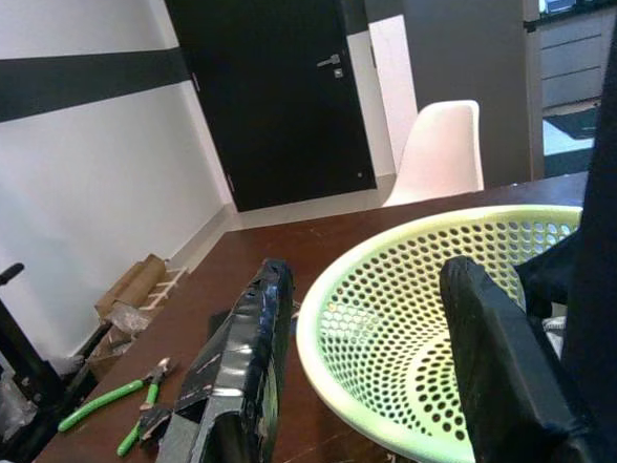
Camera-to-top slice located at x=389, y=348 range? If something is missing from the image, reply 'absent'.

absent

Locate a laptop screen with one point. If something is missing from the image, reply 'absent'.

absent

